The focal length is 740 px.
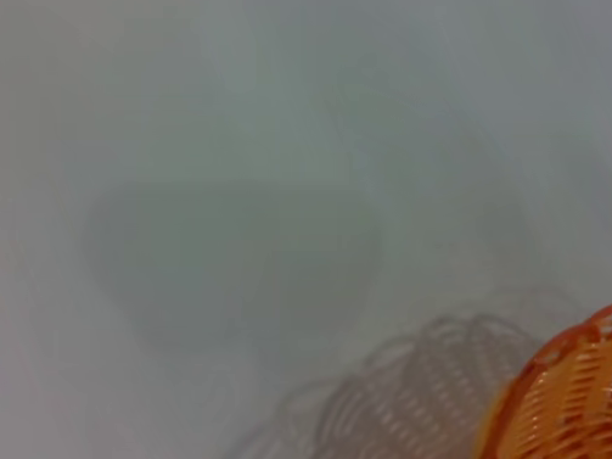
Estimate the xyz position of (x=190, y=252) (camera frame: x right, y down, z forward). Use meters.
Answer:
(-0.036, 0.007, 0.231)

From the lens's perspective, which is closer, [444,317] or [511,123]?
[444,317]

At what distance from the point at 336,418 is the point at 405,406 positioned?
0.03 meters

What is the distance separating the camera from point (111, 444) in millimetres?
195

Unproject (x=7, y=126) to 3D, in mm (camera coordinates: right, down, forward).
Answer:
(-88, -31, 217)

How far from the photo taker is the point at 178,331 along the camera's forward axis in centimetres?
21.8

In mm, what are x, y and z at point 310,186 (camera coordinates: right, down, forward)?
(2, -15, 266)

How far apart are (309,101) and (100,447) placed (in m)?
0.15

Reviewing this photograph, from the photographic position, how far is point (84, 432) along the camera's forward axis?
0.19m

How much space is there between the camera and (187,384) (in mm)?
213

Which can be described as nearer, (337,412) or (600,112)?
(337,412)

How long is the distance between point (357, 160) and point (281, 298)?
0.227ft

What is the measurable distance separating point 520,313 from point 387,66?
4.47 inches

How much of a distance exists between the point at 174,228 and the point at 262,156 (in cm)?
4.6

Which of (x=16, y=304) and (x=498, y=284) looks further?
(x=498, y=284)

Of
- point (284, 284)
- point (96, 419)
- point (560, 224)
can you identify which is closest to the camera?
point (96, 419)

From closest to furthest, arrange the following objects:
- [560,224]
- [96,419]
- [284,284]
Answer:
[96,419] < [284,284] < [560,224]

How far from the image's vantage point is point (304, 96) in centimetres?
28.1

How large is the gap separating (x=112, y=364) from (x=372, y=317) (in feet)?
0.31

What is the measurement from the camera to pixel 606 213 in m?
0.35

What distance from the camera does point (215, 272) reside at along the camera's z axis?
23.3 cm

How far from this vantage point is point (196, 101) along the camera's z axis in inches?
10.14

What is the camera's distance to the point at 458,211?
299 mm
